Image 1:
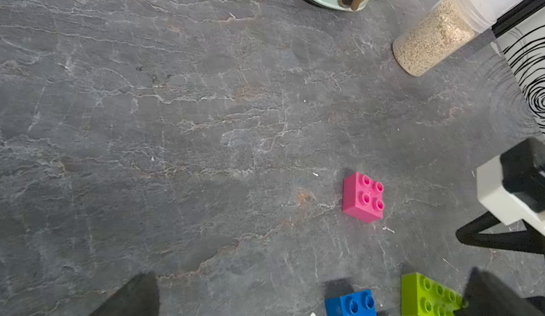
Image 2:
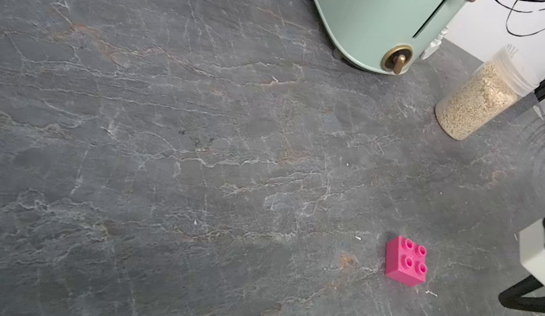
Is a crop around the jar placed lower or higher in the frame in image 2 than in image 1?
Lower.
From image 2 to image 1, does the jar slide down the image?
No.
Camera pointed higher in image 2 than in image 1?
Yes.
